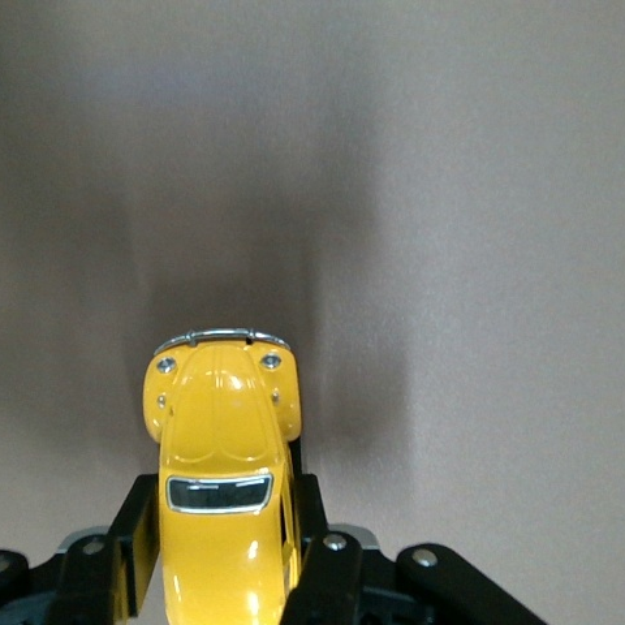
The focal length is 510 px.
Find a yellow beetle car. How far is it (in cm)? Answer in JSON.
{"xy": [222, 404], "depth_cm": 13.7}
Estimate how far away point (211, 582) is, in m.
0.129
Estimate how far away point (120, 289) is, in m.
0.162
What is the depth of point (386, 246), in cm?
15.5
